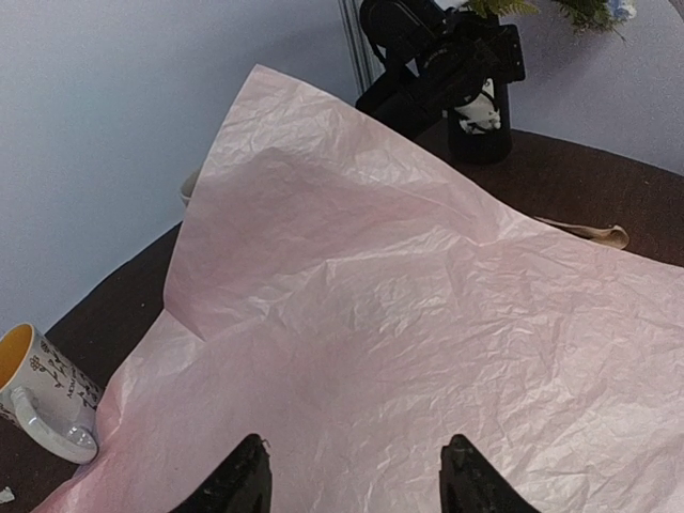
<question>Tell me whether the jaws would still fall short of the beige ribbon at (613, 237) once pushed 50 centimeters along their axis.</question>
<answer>no</answer>
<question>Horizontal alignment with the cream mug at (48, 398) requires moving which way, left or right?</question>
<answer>left</answer>
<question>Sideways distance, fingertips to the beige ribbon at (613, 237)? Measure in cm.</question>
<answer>28.4 centimeters right</answer>
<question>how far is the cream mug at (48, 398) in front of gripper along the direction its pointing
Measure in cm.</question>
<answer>~8.5 centimeters</answer>
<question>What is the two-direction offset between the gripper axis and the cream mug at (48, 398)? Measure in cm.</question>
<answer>25.7 centimeters left, then 10.2 centimeters down</answer>
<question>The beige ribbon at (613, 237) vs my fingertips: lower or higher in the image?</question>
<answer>higher</answer>
